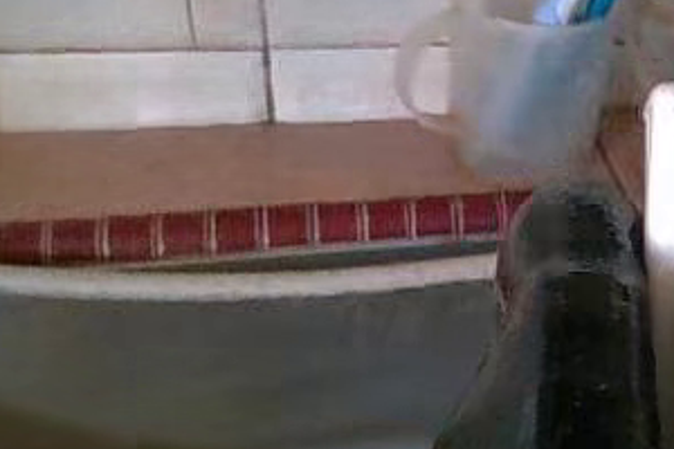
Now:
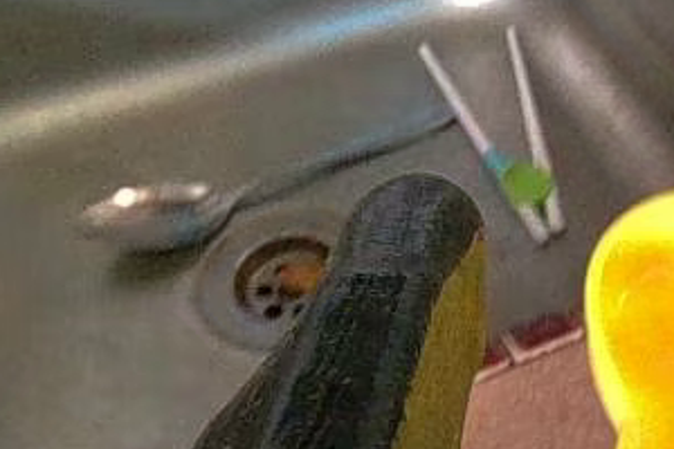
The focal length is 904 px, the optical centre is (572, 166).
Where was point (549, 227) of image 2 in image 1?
out of view
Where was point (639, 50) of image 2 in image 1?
out of view
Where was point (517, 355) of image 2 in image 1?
out of view
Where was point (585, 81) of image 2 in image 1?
out of view
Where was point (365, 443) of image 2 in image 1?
on the gripper
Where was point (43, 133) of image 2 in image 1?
out of view
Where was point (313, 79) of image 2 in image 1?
out of view
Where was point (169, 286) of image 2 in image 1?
out of view
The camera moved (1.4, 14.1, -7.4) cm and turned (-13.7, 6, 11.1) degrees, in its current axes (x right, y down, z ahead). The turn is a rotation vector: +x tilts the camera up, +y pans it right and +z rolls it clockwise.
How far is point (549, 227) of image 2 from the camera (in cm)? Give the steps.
Match in image 1: out of view, so can't triangulate
Depth ≈ 44.2 cm
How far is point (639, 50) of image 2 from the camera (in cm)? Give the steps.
Match in image 1: out of view, so can't triangulate
Depth ≈ 45.7 cm
